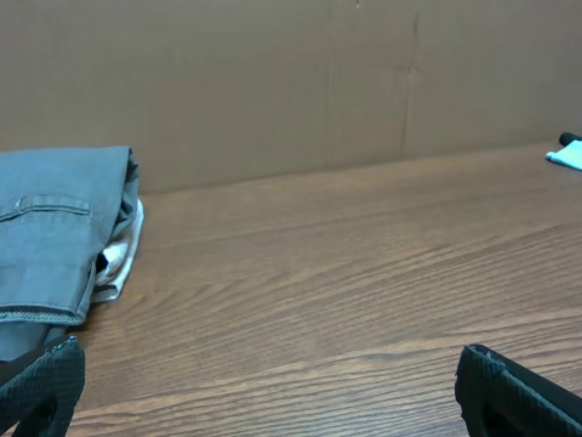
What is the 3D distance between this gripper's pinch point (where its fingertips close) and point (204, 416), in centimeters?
21.1

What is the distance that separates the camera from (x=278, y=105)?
0.590m

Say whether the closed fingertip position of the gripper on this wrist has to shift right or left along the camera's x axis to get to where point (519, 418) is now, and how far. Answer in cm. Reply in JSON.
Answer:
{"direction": "right", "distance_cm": 4.8}

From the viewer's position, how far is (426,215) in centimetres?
51.4

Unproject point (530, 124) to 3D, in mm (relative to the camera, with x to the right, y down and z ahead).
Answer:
(443, -174, 747)

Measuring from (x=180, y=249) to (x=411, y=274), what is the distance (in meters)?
0.259

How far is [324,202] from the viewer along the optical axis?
0.557 metres

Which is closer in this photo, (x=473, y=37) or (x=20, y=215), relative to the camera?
(x=20, y=215)

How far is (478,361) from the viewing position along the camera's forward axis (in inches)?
3.51

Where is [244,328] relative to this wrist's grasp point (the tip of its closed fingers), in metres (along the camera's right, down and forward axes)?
(-0.036, 0.062, 0.249)

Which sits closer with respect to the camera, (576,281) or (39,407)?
(39,407)

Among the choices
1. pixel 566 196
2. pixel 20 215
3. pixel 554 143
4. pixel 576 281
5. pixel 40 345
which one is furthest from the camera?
pixel 554 143

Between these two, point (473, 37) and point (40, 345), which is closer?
point (40, 345)

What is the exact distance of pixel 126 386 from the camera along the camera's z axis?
0.959 feet

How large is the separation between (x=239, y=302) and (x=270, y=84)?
0.340 metres

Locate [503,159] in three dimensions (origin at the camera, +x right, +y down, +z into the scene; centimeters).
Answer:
(35.7, -9.9, 67.6)

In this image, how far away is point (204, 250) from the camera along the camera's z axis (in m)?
0.454

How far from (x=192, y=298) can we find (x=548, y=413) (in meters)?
0.347

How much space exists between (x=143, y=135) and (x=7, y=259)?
29.1 cm

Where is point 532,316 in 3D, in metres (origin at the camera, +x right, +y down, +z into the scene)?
(0.211, 0.085, 0.352)

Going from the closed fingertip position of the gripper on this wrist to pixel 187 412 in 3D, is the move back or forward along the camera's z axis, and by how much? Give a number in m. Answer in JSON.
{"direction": "forward", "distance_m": 0.179}

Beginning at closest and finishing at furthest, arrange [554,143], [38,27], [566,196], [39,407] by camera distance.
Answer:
1. [39,407]
2. [38,27]
3. [566,196]
4. [554,143]

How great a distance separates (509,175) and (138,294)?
22.02 inches

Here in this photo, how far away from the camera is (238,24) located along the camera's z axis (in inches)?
20.58

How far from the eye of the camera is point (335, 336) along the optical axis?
334 millimetres

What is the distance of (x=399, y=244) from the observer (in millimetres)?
458

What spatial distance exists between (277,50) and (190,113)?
0.494 feet
